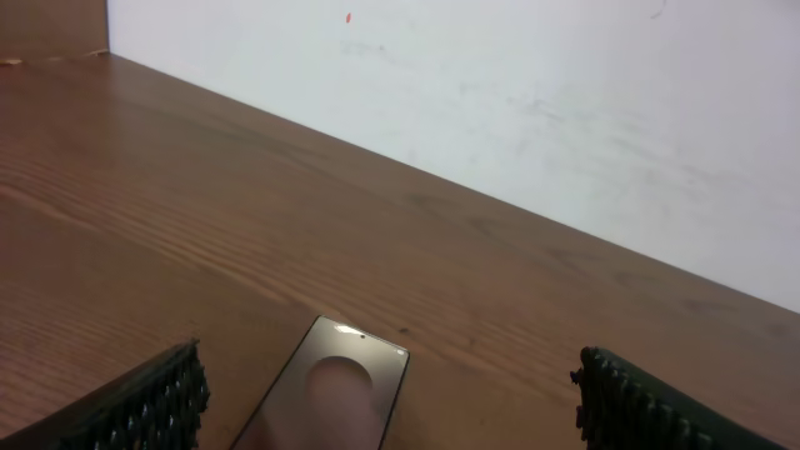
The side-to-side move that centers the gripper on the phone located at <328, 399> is 0.048 m to the left.
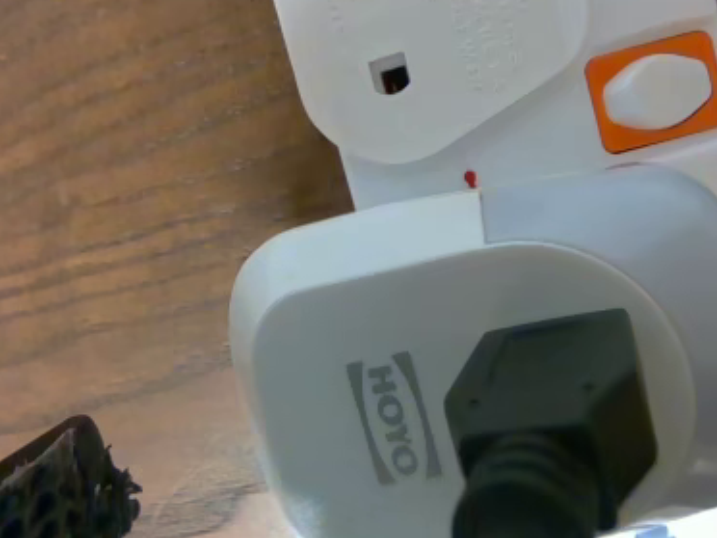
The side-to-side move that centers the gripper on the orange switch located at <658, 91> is 0.044 m to the right.
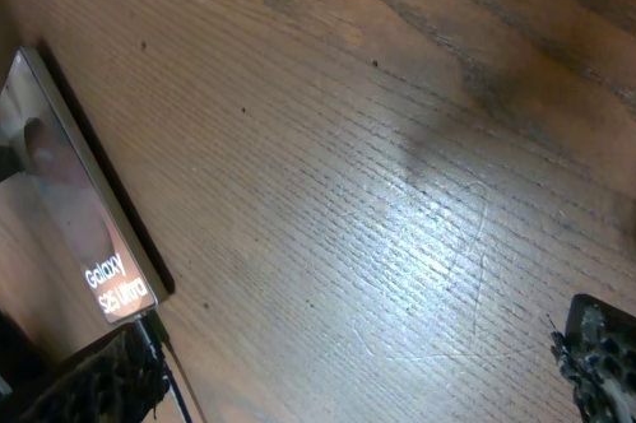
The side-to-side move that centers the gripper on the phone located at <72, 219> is 0.174 m to the left.
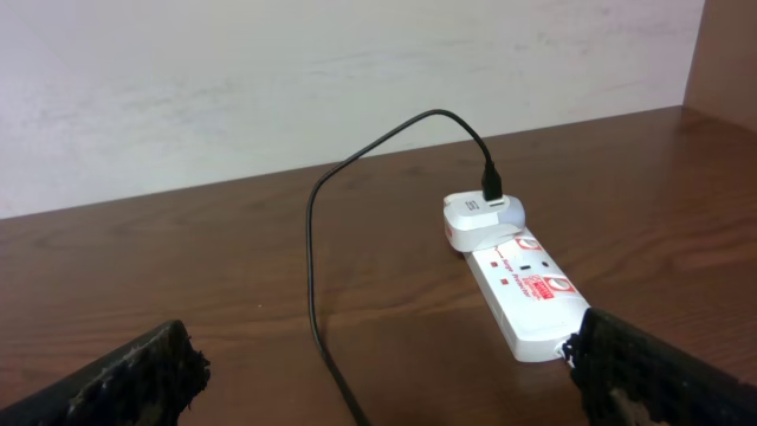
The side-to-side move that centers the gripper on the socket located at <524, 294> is 0.111 m to the right.
